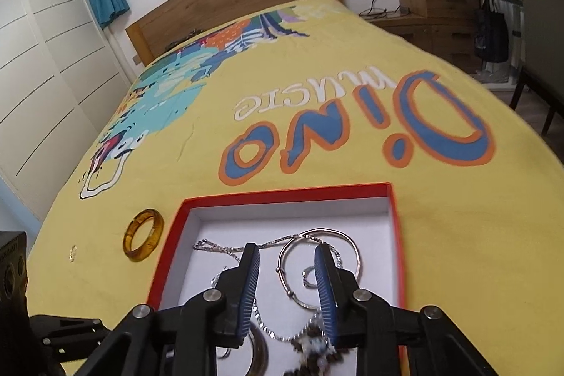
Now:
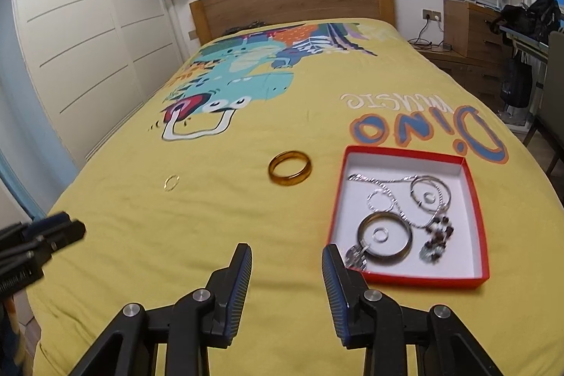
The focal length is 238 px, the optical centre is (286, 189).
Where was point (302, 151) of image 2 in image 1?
[155, 208]
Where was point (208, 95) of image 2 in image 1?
[124, 133]
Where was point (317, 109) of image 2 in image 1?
[200, 132]
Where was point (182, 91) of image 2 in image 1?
[110, 130]
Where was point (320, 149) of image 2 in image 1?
[177, 200]
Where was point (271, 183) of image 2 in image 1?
[126, 258]
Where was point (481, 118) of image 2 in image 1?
[444, 85]
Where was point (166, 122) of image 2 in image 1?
[88, 173]
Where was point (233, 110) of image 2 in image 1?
[130, 152]
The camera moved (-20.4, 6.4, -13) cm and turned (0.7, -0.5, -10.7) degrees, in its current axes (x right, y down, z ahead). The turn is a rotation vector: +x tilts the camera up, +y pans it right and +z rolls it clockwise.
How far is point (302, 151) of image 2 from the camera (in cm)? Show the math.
Same point in image 1: (155, 208)
Lens distortion: too large to triangulate
Estimated depth: about 41.6 cm
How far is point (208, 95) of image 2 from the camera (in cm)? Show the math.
Same point in image 1: (124, 133)
Lens distortion: too large to triangulate
Estimated depth: about 76.4 cm
